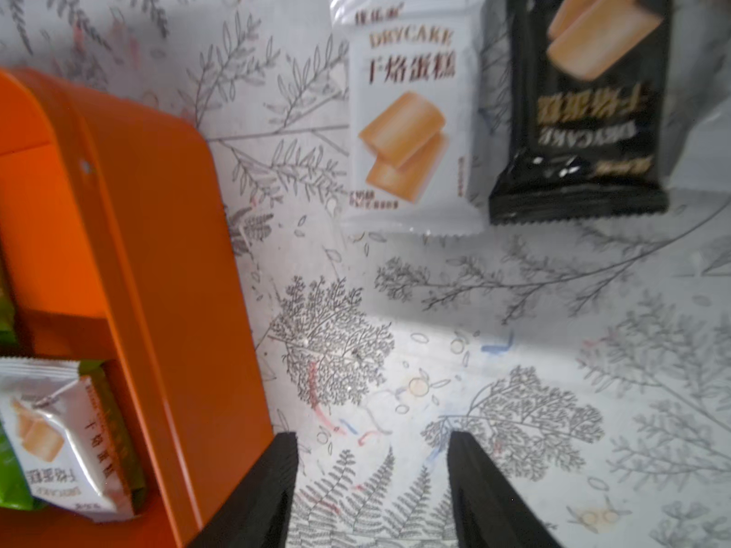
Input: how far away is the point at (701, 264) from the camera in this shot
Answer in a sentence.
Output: Relative to the camera, the point at (701, 264) sits at a depth of 11.0 cm.
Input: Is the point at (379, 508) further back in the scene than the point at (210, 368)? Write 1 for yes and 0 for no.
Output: 1
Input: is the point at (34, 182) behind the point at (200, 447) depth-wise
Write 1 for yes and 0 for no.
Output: 1
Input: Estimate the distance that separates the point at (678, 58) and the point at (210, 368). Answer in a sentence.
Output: A straight line from the point at (678, 58) to the point at (210, 368) would be 19.8 cm long.
